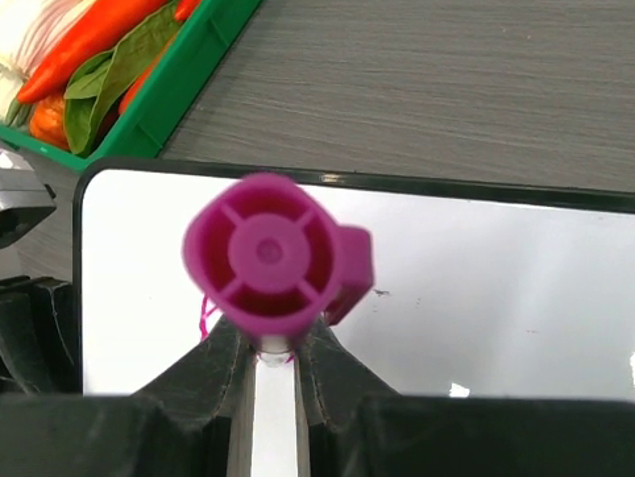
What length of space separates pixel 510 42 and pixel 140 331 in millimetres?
350

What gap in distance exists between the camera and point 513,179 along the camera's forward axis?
0.36 metres

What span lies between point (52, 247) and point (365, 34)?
35.1 centimetres

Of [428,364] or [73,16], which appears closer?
[428,364]

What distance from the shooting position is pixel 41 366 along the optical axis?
24.4cm

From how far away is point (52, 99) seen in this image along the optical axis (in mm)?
454

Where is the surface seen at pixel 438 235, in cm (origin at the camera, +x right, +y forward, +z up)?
(3.8, 16.5, 0.1)

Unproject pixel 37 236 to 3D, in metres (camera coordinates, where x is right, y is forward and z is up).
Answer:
(-0.276, 0.489, 0.002)

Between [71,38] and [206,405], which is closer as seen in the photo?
[206,405]

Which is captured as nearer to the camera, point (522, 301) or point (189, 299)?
point (522, 301)

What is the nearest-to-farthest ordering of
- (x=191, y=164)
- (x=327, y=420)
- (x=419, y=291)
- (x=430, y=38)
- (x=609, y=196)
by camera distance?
1. (x=327, y=420)
2. (x=609, y=196)
3. (x=419, y=291)
4. (x=191, y=164)
5. (x=430, y=38)

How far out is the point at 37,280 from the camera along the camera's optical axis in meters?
0.27

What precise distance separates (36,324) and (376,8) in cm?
38.7

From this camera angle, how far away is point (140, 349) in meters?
0.23

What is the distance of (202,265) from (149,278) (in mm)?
170

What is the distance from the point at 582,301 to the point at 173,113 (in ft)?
1.33

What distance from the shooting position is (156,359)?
0.23 m

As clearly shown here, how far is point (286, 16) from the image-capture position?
50.8cm

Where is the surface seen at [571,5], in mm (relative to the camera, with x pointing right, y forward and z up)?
(192, 406, 177)

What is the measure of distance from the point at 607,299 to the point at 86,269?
0.21 metres

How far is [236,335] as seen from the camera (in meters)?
0.11

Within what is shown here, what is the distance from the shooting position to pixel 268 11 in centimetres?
52.0

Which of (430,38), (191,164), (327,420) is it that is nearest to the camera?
(327,420)
